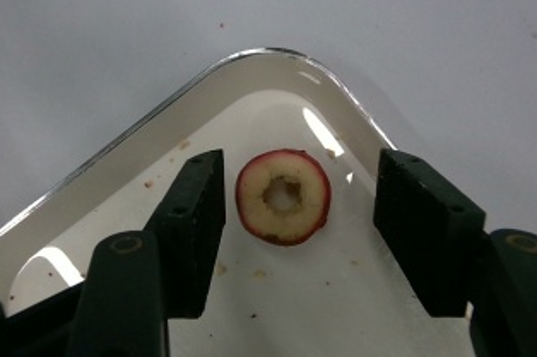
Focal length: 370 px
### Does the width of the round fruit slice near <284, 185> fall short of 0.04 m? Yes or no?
yes

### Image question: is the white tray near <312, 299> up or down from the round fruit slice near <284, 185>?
down

